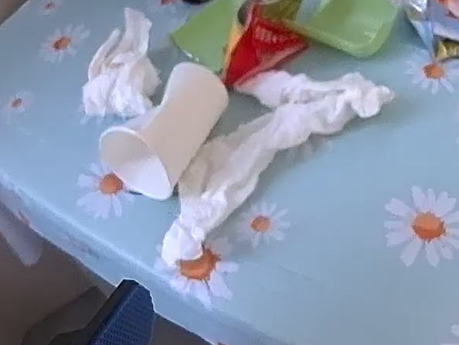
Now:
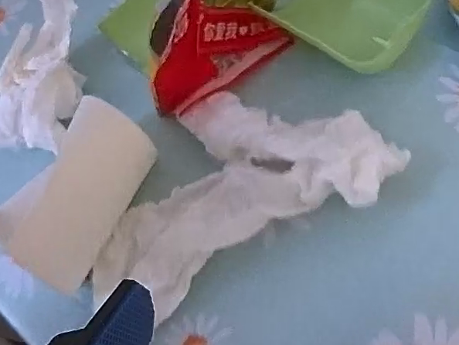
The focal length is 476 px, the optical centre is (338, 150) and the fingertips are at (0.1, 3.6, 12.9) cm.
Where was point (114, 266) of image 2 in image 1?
[195, 180]
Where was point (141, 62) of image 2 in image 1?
[201, 59]
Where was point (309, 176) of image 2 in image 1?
[335, 103]
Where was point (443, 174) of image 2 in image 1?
[416, 110]
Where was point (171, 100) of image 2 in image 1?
[233, 75]
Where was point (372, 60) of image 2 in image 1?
[365, 43]
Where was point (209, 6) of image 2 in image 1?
[259, 15]
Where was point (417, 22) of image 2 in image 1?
[391, 24]
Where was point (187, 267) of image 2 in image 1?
[255, 167]
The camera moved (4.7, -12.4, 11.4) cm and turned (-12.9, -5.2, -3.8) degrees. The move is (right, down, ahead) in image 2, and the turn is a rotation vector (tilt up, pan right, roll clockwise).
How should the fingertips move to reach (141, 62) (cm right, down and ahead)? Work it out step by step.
Same point in image 1: (201, 59)
Lens distortion: noticeable, but triangulation still works here
Without the rotation = (201, 59) rotated by (12.9, 5.2, 3.8) degrees = (249, -64)
Disparity in y = -64 - 62 = -126 px
Pixels from centre = -64 - 150 = -214 px
Depth = (focal length * move down - pixels from centre * move ahead) / disparity = (476 * (-12.4) - (-214) * 11.4) / (-126) = (-5902.4 - (-2439.6)) / (-126) = -3462.8 / (-126) = 27.5 cm
Right of the camera ≈ -12.3 cm
Down from the camera ≈ -5.5 cm
Offset = (right, down, depth) - fingertips = (-12.3, -5.5, 27.5) - (0.1, 3.6, 12.9) = (-12.4, -9.1, 14.6) cm
Between the fingers? no
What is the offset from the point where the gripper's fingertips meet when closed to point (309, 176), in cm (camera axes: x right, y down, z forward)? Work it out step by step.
Same point in image 1: (335, 103)
Lens distortion: small
Without the rotation = (335, 103) rotated by (12.9, 5.2, 3.8) degrees = (386, -9)
Disparity in y = -9 - 176 = -185 px
Pixels from centre = -9 - 150 = -159 px
Depth = (focal length * move down - pixels from centre * move ahead) / disparity = (476 * (-12.4) - (-159) * 11.4) / (-185) = (-5902.4 - (-1812.6)) / (-185) = -4089.8 / (-185) = 22.1 cm
Right of the camera = (x - centre x) * depth / focal length = (309 - 338) * 22.1 / 476 = -1.3 cm
Down from the camera = (y - centre y) * depth / focal length = (176 - 150) * 22.1 / 476 = 1.2 cm
Offset = (right, down, depth) - fingertips = (-1.3, 1.2, 22.1) - (0.1, 3.6, 12.9) = (-1.4, -2.4, 9.2) cm
Between the fingers? no
